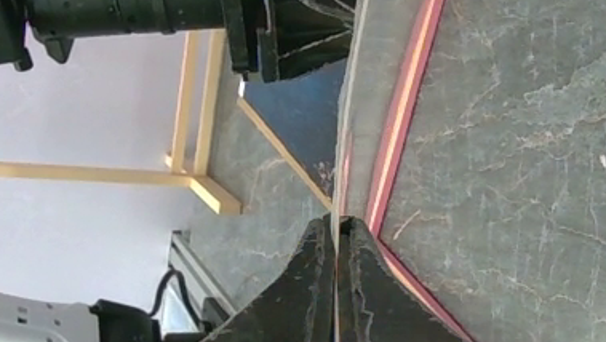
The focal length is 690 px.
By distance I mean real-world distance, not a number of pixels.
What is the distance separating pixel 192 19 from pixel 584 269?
23.9 cm

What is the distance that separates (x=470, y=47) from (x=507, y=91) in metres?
0.04

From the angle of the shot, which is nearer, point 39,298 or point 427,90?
point 427,90

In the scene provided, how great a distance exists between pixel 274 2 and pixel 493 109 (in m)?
0.13

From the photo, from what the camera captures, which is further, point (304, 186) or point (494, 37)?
point (304, 186)

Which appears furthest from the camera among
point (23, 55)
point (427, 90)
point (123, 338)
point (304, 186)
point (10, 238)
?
point (10, 238)

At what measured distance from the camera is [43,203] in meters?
0.89

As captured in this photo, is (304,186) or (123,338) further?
(123,338)

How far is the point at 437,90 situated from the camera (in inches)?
15.70

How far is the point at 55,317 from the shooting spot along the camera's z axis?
594mm

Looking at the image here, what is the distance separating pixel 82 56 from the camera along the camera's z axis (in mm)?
853

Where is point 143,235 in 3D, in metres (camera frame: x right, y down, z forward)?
(-0.213, 0.086, 0.947)

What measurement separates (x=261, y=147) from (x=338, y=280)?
22.24 inches

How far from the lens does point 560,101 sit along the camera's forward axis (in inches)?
12.04

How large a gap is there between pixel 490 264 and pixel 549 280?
4.2 centimetres

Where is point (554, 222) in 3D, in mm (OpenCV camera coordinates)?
(113, 23, 305)

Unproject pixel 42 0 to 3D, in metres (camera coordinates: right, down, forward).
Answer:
(-0.136, -0.090, 0.369)

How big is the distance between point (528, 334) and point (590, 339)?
37 millimetres

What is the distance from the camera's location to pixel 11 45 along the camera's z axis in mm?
371

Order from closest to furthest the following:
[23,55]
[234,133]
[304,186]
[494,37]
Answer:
[494,37], [23,55], [304,186], [234,133]

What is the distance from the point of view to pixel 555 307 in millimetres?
300

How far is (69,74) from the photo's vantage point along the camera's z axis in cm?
85.4

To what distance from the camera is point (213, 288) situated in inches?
30.36
